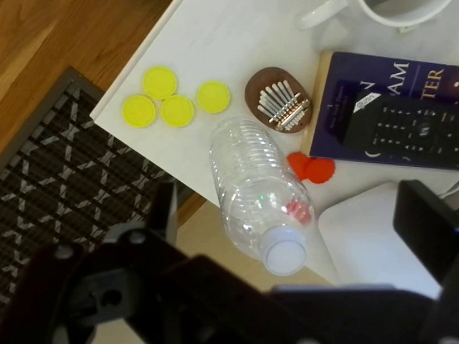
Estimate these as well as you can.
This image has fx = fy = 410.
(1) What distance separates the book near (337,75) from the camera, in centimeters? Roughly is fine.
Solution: around 37 centimeters
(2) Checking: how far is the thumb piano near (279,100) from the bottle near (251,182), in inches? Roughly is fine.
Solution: around 5 inches
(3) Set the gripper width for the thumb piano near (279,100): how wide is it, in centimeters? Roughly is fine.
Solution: around 5 centimeters
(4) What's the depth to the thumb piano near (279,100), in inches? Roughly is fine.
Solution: around 15 inches
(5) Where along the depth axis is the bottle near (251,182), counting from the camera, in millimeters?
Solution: around 271 millimeters
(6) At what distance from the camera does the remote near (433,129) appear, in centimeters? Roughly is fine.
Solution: around 37 centimeters
